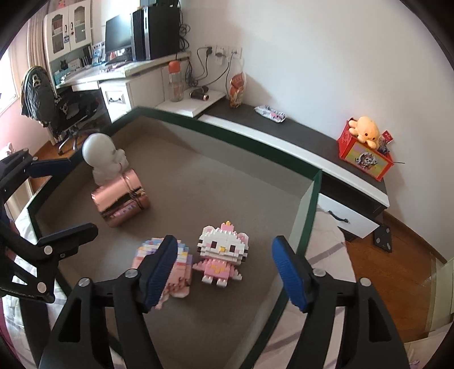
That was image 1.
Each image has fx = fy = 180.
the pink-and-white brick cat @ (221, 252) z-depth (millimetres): 133
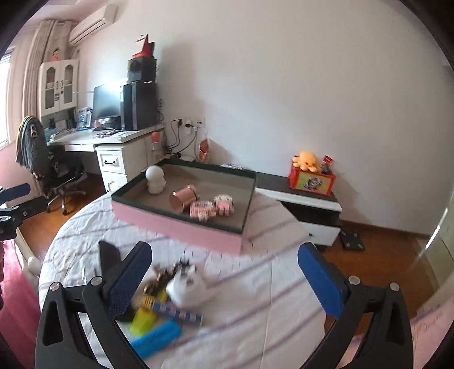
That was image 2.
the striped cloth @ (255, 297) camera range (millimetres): 213
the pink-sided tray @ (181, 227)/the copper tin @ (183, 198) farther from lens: copper tin
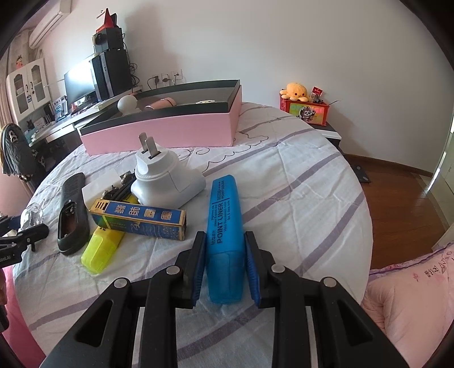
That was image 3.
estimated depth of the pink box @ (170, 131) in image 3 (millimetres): 214
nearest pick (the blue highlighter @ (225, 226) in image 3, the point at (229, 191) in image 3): blue highlighter @ (225, 226) in image 3
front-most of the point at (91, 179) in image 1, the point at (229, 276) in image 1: point at (229, 276) in image 1
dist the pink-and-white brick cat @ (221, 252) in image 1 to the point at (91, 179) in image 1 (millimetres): 215
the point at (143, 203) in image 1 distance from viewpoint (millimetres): 164
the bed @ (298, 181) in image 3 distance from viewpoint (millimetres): 157
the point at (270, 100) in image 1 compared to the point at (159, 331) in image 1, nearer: point at (159, 331) in image 1
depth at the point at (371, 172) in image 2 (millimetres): 1129
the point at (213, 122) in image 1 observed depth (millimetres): 878
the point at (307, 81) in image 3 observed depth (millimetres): 993
